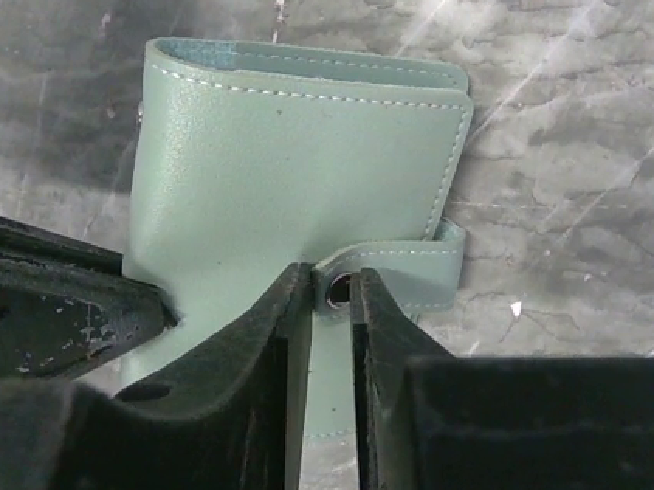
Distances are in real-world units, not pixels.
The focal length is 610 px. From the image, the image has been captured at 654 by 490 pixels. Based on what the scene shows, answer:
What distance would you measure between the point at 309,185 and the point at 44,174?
0.103 m

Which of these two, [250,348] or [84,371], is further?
[84,371]

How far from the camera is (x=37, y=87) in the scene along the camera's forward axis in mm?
181

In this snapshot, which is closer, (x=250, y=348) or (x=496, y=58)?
(x=250, y=348)

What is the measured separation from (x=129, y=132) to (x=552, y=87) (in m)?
0.118

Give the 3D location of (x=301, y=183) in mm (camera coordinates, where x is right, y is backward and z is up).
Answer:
(-5, -133, 13)

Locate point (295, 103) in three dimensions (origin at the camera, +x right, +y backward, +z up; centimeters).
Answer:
(-0.6, -12.3, 2.9)

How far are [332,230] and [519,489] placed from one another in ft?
0.370

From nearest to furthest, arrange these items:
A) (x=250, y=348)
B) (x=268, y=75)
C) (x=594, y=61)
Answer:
(x=250, y=348) → (x=268, y=75) → (x=594, y=61)

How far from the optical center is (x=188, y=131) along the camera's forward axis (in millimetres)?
124

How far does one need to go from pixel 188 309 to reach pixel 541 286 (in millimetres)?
94

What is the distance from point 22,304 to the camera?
0.400 ft

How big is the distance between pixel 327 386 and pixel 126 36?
0.110 meters

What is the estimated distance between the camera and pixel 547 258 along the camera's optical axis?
162mm

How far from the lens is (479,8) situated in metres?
0.142

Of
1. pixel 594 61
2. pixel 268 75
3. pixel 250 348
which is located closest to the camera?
pixel 250 348

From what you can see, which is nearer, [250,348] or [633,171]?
[250,348]

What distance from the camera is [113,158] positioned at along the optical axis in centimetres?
18.4

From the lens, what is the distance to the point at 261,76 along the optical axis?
119 mm

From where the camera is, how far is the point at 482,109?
0.151 meters

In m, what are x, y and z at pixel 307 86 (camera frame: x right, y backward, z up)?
(-0.004, -0.122, 0.032)

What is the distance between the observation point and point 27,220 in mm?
201

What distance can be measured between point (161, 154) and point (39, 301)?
38mm
